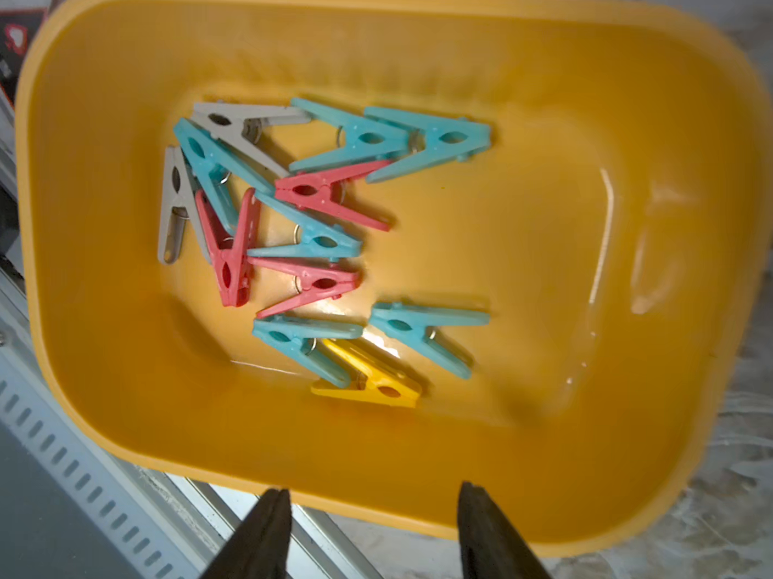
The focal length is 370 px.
[request] A point one quarter of the way from the yellow clothespin seen at 385,384 toward the grey clothespin seen at 228,121 lies on which side of the yellow clothespin seen at 385,384, left or right?
[1] right
[2] left
[reply] 2
[request] If the grey clothespin seen at 228,121 were pushed directly away from the yellow clothespin seen at 385,384, would it move to the right or left in the image?
[1] right
[2] left
[reply] 2
[request] If a printer prints this photo starting from its top edge, which of the yellow clothespin seen at 385,384 or the grey clothespin seen at 228,121 gets printed first?
[1] the grey clothespin
[2] the yellow clothespin
[reply] 1
[request] If you slide a card upward over the picture from the bottom, which of the grey clothespin seen at 228,121 or the teal clothespin seen at 290,334 disappears later?
[1] the grey clothespin
[2] the teal clothespin
[reply] 1
